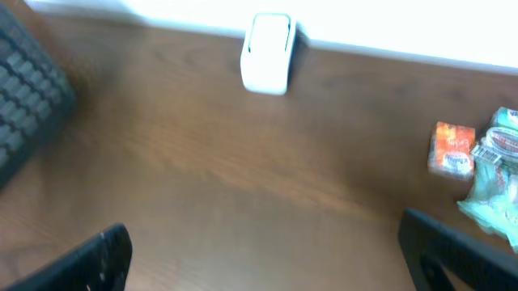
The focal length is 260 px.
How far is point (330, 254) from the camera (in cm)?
37.4
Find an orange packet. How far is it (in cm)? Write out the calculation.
Position in the image: (450, 160)
Edges: (448, 175), (458, 125)
Size in pixels = √((458 - 448)² + (175 - 125)²) = 51 px
Actual size ≈ 8.1 cm
Distance from the camera = focal length · actual size / size in pixels = 260 · 8.1 / 51 = 41.3 cm
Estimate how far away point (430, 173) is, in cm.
41.0
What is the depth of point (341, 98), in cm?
49.4
